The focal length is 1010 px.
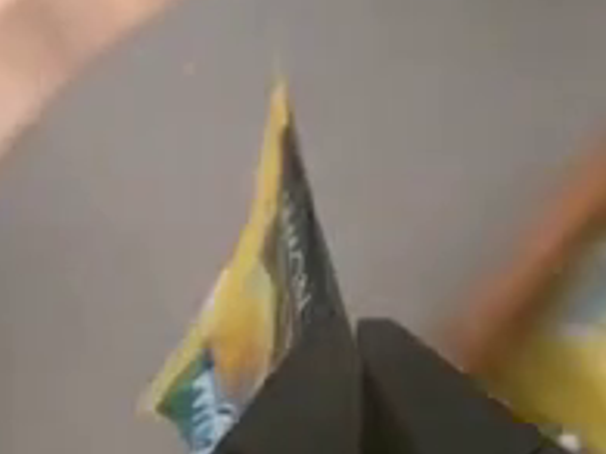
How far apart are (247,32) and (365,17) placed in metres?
0.035

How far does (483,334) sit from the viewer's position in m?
0.209

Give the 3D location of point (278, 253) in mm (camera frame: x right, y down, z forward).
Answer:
(-4, 3, 133)

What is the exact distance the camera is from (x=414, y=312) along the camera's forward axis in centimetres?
26.3

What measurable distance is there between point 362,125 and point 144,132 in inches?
2.53

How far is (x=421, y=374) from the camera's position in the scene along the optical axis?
0.091m

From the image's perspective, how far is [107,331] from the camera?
27.7cm

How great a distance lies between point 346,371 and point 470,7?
0.216m

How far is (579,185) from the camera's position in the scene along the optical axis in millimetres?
216

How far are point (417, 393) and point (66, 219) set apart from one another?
0.219 metres

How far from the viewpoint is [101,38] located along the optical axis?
309 mm

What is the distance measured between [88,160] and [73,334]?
5.2 cm

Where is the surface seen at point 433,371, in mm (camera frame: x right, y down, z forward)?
(12, 13, 92)

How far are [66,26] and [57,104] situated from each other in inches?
1.08

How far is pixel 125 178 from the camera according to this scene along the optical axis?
291 mm

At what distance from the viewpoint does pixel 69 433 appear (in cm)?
26.9

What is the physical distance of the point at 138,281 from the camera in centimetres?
28.0

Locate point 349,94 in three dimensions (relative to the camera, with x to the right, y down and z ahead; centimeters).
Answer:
(1.3, -3.8, 28.7)
